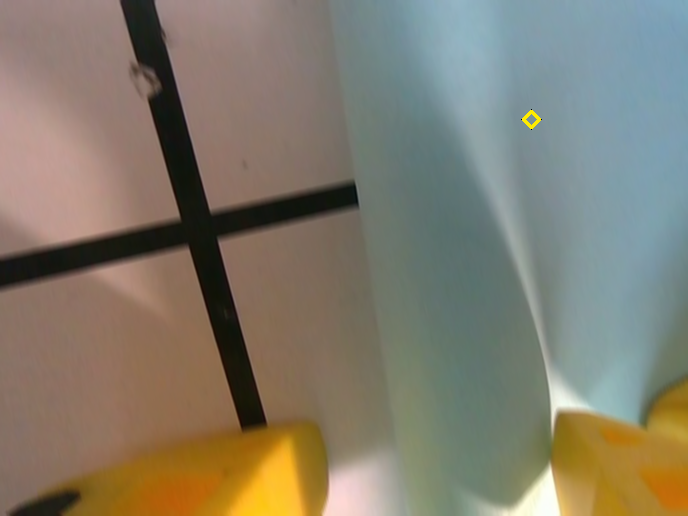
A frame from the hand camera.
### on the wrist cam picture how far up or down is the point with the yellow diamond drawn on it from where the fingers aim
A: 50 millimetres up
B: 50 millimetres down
A

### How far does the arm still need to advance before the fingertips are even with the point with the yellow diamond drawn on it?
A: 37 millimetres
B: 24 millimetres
B

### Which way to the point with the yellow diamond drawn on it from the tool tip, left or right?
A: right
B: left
A

